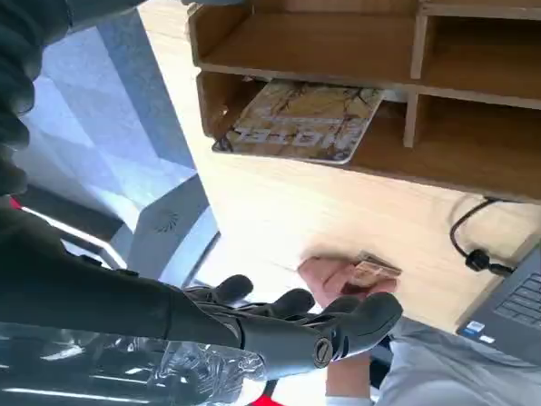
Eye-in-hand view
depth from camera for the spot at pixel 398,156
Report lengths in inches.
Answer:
6.2
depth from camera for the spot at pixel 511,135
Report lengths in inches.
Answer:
6.0
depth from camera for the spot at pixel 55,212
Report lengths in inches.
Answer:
136.1
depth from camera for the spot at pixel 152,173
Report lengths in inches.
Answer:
94.4
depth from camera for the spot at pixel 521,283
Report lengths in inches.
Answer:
14.8
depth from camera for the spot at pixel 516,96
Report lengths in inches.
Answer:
4.9
